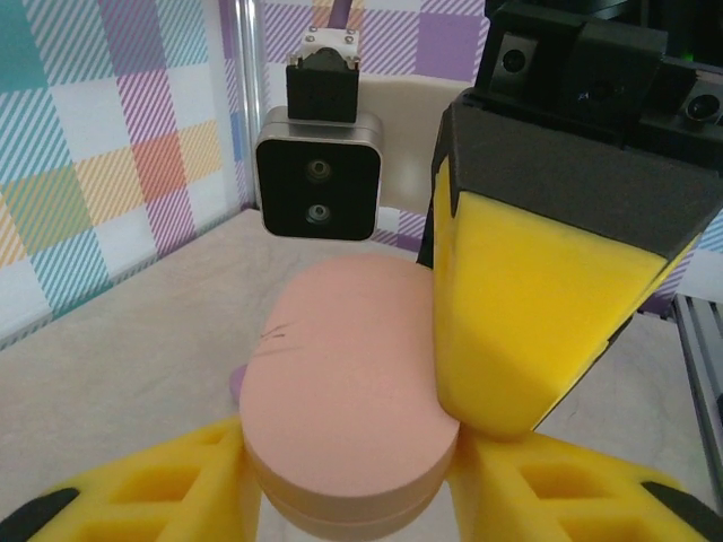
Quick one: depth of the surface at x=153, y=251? 690 mm
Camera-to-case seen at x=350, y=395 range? 76 mm
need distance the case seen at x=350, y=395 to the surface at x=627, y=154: 73 mm
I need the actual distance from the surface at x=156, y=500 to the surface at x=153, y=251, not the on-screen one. 686 mm
